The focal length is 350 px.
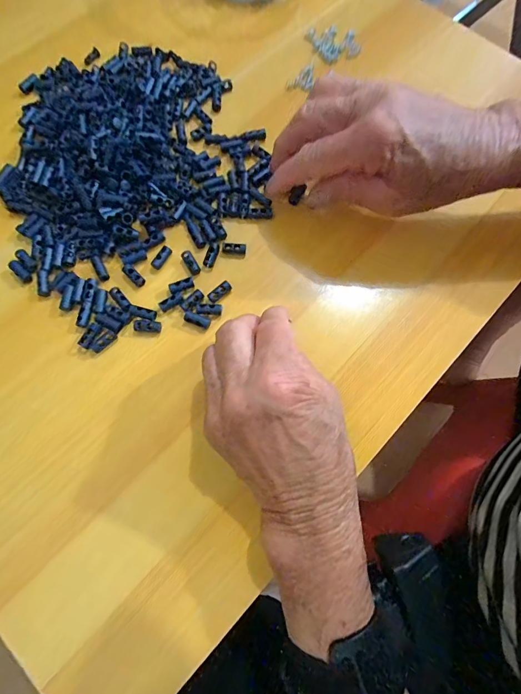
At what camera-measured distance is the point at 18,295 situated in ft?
0.844

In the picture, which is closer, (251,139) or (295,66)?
(251,139)

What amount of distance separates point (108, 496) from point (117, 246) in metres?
0.174

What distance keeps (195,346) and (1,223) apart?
186 mm

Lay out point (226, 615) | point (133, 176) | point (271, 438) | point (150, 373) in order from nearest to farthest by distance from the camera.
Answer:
point (271, 438) < point (226, 615) < point (150, 373) < point (133, 176)

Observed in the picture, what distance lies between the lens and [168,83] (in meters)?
0.304

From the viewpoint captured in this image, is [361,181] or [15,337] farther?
[15,337]

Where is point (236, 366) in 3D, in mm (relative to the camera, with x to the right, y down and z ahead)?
(-12, 10, 183)

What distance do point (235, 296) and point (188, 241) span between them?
57 millimetres

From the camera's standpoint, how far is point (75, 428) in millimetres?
230

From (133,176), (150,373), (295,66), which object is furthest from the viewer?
(295,66)

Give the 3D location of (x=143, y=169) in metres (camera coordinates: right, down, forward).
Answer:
(-0.091, -0.138, 0.273)

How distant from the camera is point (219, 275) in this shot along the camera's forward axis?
0.264m

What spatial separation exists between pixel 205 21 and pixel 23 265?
298 mm

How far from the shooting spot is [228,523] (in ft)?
0.713

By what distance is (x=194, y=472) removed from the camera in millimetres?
224

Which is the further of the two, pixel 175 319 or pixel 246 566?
pixel 175 319

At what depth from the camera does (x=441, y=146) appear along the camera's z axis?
0.652ft

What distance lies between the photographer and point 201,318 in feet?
0.804

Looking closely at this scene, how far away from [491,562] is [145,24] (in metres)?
0.568

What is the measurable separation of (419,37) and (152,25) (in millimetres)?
266

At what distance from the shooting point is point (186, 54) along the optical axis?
33.9 cm

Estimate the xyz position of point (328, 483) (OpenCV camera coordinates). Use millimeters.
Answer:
(34, 68, 175)
